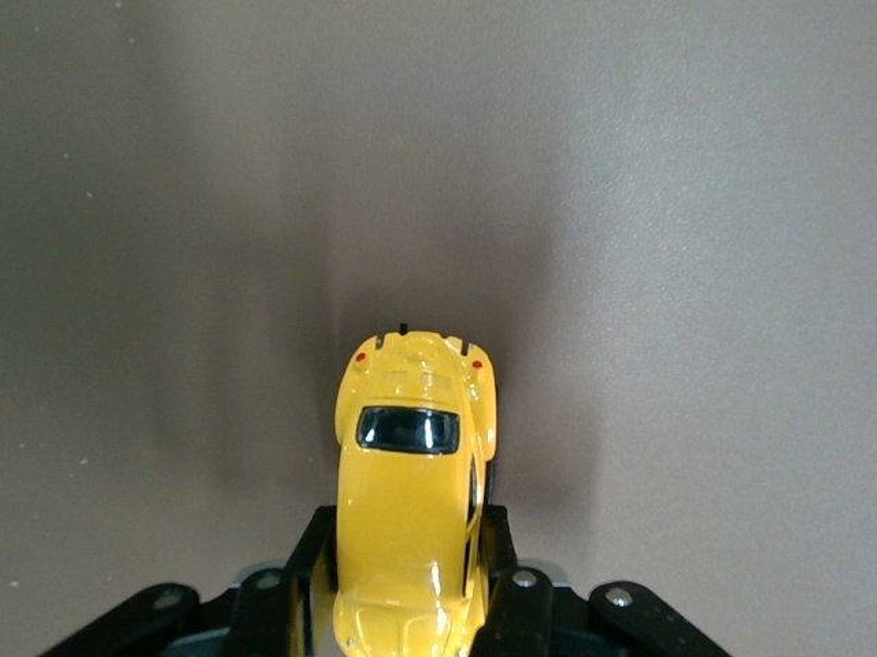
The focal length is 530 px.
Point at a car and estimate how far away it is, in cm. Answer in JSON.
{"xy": [415, 409], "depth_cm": 13.4}
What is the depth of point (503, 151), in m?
0.149
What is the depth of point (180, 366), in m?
0.173
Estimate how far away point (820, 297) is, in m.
0.147
